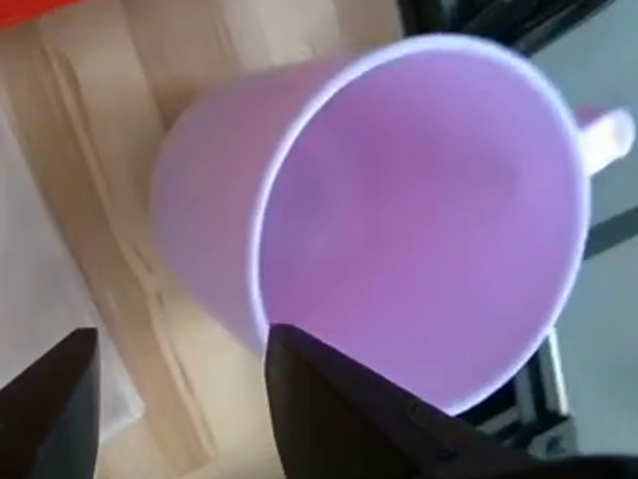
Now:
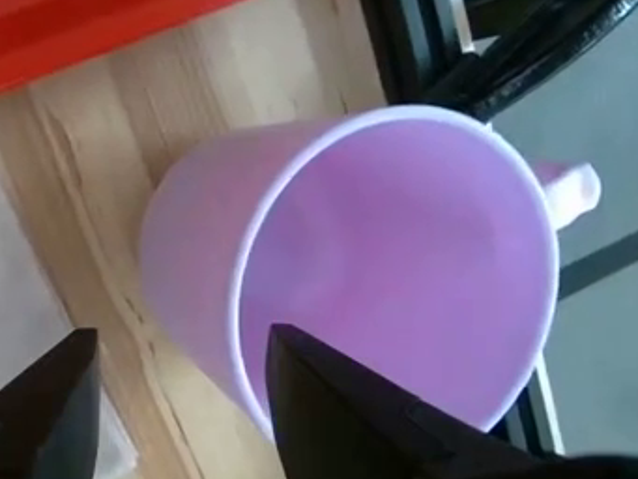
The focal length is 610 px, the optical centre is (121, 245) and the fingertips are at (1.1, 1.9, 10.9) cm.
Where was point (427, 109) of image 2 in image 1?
[455, 39]
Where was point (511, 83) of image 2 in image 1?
[541, 27]
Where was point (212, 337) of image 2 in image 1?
[226, 285]
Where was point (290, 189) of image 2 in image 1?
[308, 132]
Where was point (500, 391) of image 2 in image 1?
[512, 352]
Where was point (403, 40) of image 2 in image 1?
out of view
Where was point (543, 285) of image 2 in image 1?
[570, 234]
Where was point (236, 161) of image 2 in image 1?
[251, 103]
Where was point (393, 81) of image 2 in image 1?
[416, 25]
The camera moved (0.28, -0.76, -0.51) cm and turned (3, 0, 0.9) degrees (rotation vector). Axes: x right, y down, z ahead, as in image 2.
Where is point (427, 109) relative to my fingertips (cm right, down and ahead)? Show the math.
Same point in image 1: (455, 39)
Lens distortion: small
Corrected for the turn = (455, 39) rotated by (-3, 0, -0.9) degrees = (447, 69)
Shift in y = 69 - 109 = -40 px
Pixels from centre = 69 - 245 = -176 px
Depth = (focal length * move down - pixels from centre * move ahead) / shift = (610 * (-0.76) - (-176) * (-0.51)) / (-40) = (-463.6 - 89.76) / (-40) = -553.36 / (-40) = 13.8 cm
Right of the camera = (x - centre x) * depth / focal length = (427 - 121) * 13.8 / 610 = 6.9 cm
Down from the camera = (y - centre y) * depth / focal length = (109 - 245) * 13.8 / 610 = -3.1 cm
Offset = (right, down, depth) - fingertips = (6.9, -3.1, 13.8) - (1.1, 1.9, 10.9) = (5.8, -5.0, 2.9) cm
Between the fingers? no
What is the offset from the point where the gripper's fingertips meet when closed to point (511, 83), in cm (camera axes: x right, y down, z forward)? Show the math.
Same point in image 1: (541, 27)
Lens distortion: small
Corrected for the turn = (541, 27) rotated by (-3, 0, -0.9) degrees = (531, 56)
Shift in y = 56 - 83 = -27 px
Pixels from centre = 56 - 245 = -189 px
Depth = (focal length * move down - pixels from centre * move ahead) / shift = (610 * (-0.76) - (-189) * (-0.51)) / (-27) = (-463.6 - 96.39) / (-27) = -559.99 / (-27) = 20.7 cm
Right of the camera ~ 13.4 cm
Down from the camera ~ -5.6 cm
Offset = (right, down, depth) - fingertips = (13.4, -5.6, 20.7) - (1.1, 1.9, 10.9) = (12.3, -7.5, 9.8) cm
Between the fingers? no
